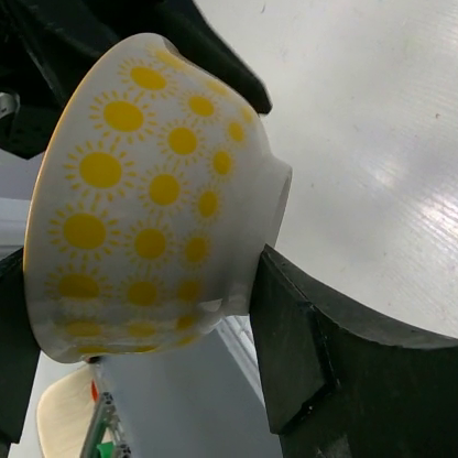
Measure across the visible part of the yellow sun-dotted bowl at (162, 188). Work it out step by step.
True size ≈ 9.4 cm
Edge pixels: (100, 354), (206, 73)
Apparent size = sqrt((206 - 100)^2 + (354 - 73)^2) = 300 px
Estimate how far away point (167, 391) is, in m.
0.722
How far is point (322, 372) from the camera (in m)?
0.072
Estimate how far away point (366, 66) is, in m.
0.411
